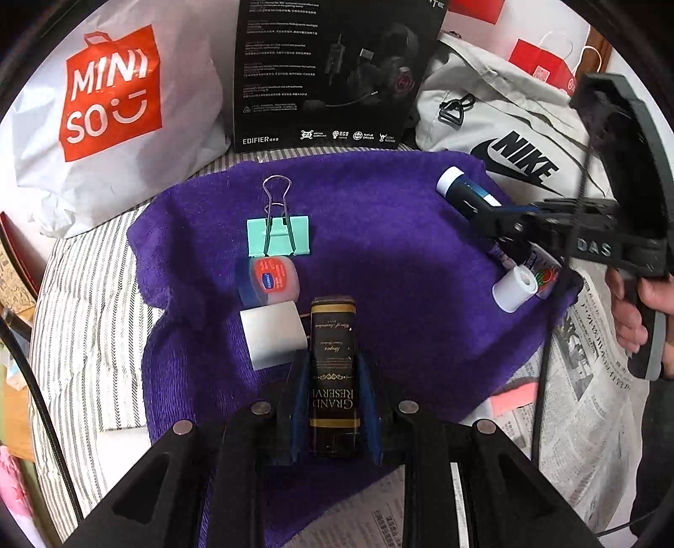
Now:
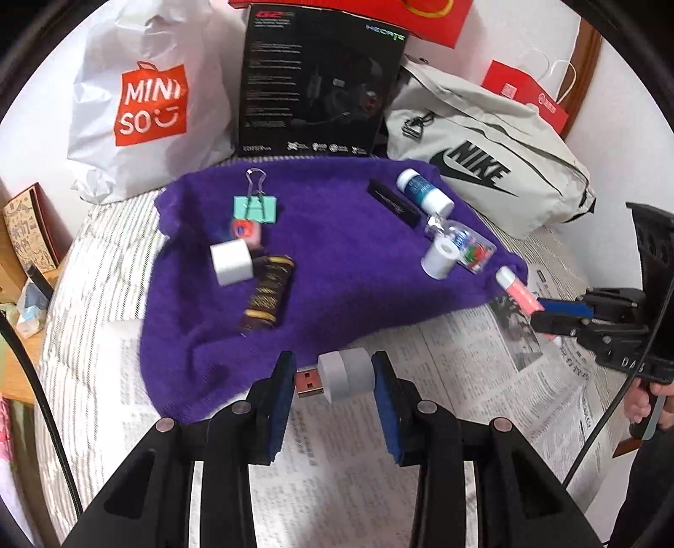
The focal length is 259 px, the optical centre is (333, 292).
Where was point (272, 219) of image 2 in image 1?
[305, 249]
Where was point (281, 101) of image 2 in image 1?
[291, 77]
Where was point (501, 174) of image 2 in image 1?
[550, 171]
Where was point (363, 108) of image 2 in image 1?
[394, 87]
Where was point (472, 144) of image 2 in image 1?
[519, 136]
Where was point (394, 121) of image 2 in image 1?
[426, 103]
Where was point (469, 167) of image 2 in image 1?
[516, 162]
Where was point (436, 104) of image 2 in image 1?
[475, 85]
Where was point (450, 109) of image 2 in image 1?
[492, 92]
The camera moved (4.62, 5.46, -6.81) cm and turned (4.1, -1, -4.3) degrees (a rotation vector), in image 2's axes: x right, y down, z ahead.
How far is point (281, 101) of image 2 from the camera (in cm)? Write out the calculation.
In image 1: (291, 77)
Lens distortion: too large to triangulate
Estimated depth ≈ 26.6 cm
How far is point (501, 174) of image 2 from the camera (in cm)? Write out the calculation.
In image 1: (550, 171)
Lens distortion: too large to triangulate
Estimated depth ≈ 29.0 cm
